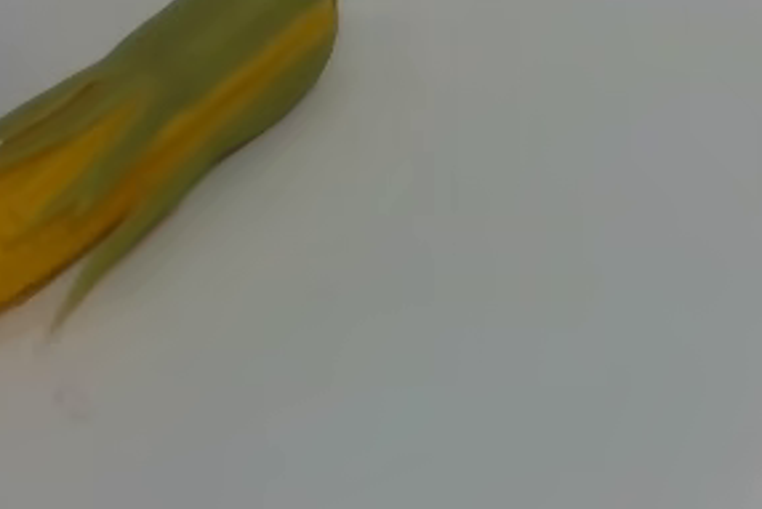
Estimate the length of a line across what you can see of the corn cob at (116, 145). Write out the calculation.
True size ≈ 4.9 cm
Edges: (73, 79), (164, 217)
Apparent size = √((164 − 73)² + (217 − 79)²) = 165 px
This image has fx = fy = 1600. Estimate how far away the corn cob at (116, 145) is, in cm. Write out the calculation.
Distance from the camera = focal length × true size / apparent size = 1600 × 4.9 / 165 = 47.5 cm
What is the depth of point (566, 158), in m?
0.538
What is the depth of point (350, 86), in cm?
56.0
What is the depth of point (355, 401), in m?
0.473
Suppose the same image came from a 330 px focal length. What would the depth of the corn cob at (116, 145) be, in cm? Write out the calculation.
Distance from the camera = focal length × true size / apparent size = 330 × 4.9 / 165 = 9.8 cm
